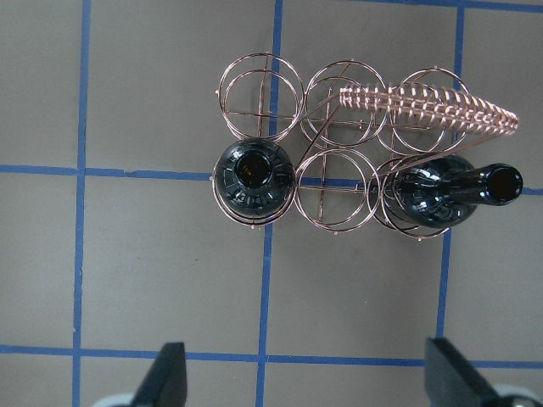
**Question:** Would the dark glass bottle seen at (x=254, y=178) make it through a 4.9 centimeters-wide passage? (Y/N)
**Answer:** N.

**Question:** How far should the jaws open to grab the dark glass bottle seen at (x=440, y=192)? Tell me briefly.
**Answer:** I'd put it at 5.7 centimeters.

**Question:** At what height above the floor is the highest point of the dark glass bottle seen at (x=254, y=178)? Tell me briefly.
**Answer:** It reaches 25.7 centimeters.

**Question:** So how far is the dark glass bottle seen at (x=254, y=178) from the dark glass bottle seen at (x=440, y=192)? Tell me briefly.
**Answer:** They're about 17.2 centimeters apart.

